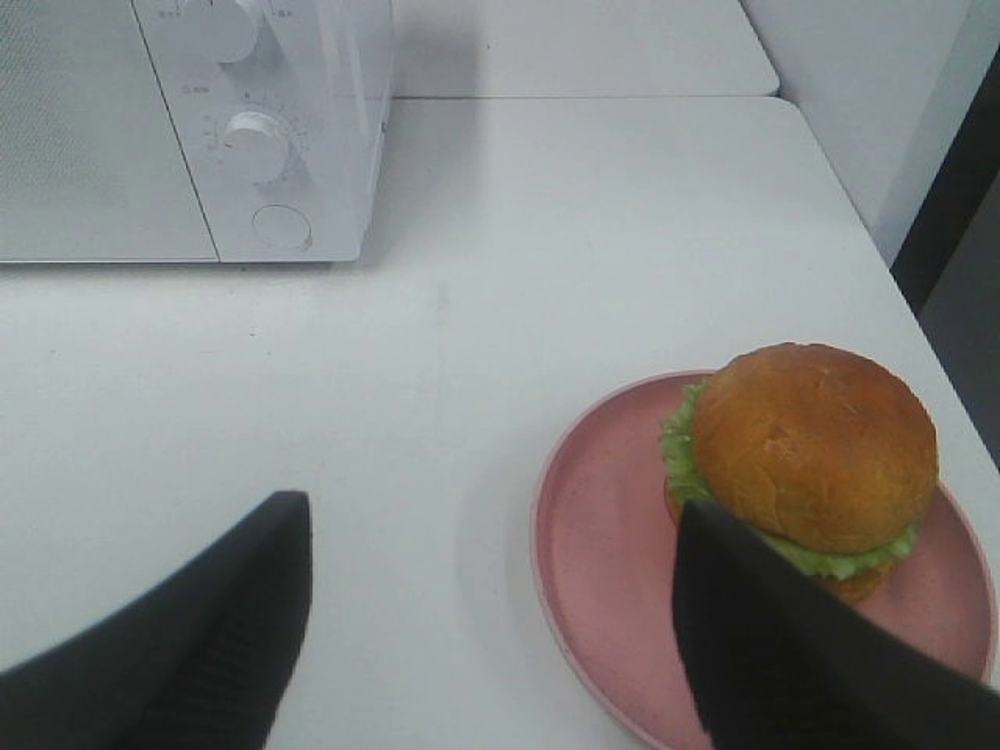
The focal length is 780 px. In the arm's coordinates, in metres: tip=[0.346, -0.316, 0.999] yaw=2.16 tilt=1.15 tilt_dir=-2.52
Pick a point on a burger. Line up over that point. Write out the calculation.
Burger: at (814, 453)
Going straight down, the gripper lands: below the picture
Error right in the picture: about 0.114 m
Error up in the picture: about 0.118 m
Picture right, in the arm's axes = (cos(yaw), sin(yaw)) = (cos(2.16), sin(2.16)) = (-0.556, 0.831)
Picture up, in the arm's axes = (-sin(yaw), cos(yaw)) = (-0.831, -0.556)
Move = error right * picture right + error up * picture up = 0.114 * (-0.556, 0.831) + 0.118 * (-0.831, -0.556) = (-0.161, 0.029) m
Goal = tip + move = (0.346, -0.316) + (-0.161, 0.029) = (0.185, -0.287) m
Length of the move = sqrt((-0.161)^2 + 0.029^2) = 0.164 m
Lined up before the move (within 0.02 m)? 0.164 >= 0.02, so no
